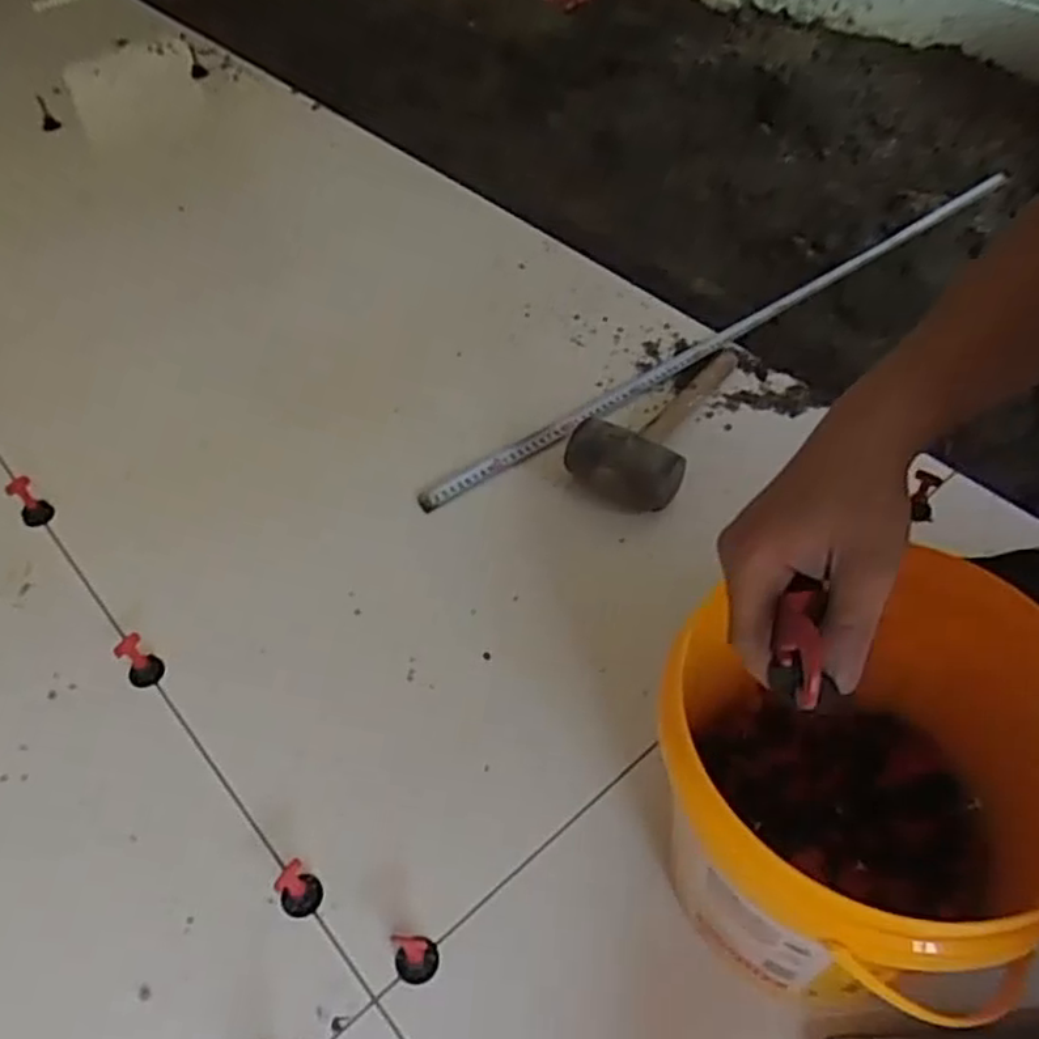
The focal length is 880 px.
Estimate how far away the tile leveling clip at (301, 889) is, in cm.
65.1
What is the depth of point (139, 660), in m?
0.767
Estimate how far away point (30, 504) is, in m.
0.906
